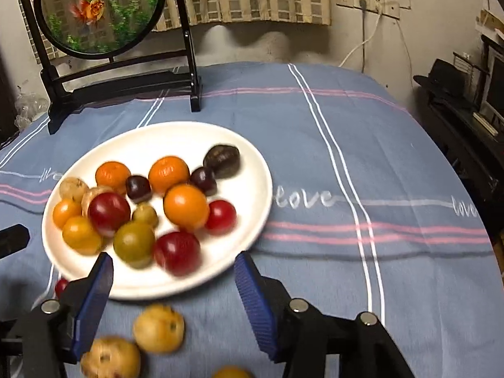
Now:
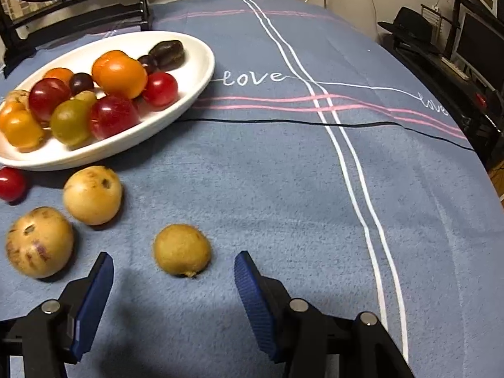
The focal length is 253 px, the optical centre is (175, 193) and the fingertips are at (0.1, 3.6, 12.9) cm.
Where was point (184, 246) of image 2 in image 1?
out of view
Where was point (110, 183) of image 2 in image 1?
[175, 325]
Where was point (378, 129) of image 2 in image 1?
[408, 264]
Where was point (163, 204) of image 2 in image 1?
[218, 341]
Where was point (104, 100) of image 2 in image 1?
[170, 238]
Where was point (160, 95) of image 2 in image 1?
[219, 224]
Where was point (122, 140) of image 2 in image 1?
[188, 287]
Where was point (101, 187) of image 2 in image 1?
[169, 331]
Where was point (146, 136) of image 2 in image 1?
[207, 279]
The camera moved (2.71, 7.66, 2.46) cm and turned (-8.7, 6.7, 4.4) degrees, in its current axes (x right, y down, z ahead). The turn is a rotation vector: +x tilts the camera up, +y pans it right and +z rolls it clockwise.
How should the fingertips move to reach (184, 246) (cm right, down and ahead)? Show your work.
Match in image 1: out of view, so can't triangulate
Estimated depth ≈ 12.0 cm
Right of the camera = (x - centre x) · depth / focal length = (184 - 175) · 12.0 / 253 = 0.4 cm
Down from the camera = (y - centre y) · depth / focal length = (246 - 193) · 12.0 / 253 = 2.5 cm
Offset = (right, down, depth) - fingertips = (0.4, 2.5, 12.0) - (0.1, 3.6, 12.9) = (0.3, -1.1, -0.9) cm
If I closed now, would that point be between the fingertips? maybe
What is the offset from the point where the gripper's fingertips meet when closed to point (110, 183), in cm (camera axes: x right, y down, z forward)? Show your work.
Match in image 1: (175, 325)
Lens distortion: too large to triangulate
Estimated depth ≈ 15.1 cm
Right of the camera = (x - centre x) · depth / focal length = (110 - 175) · 15.1 / 253 = -3.9 cm
Down from the camera = (y - centre y) · depth / focal length = (183 - 193) · 15.1 / 253 = -0.6 cm
Offset = (right, down, depth) - fingertips = (-3.9, -0.6, 15.1) - (0.1, 3.6, 12.9) = (-4.0, -4.2, 2.2) cm
If I closed now, would that point be between the fingertips? no
